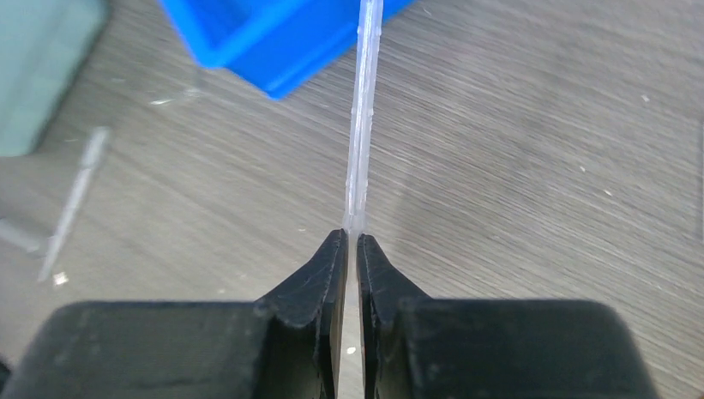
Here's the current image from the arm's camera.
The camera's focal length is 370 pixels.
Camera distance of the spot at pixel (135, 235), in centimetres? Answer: The distance from the camera to the spot at pixel (135, 235) is 32.2 centimetres.
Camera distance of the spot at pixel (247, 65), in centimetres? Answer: The distance from the camera to the spot at pixel (247, 65) is 23.1 centimetres.
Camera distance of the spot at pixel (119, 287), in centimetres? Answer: The distance from the camera to the spot at pixel (119, 287) is 32.5 centimetres.
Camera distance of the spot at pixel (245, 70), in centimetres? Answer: The distance from the camera to the spot at pixel (245, 70) is 23.6 centimetres.
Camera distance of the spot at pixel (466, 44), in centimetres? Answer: The distance from the camera to the spot at pixel (466, 44) is 26.0 centimetres.
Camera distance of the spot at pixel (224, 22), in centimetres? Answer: The distance from the camera to the spot at pixel (224, 22) is 26.4 centimetres.
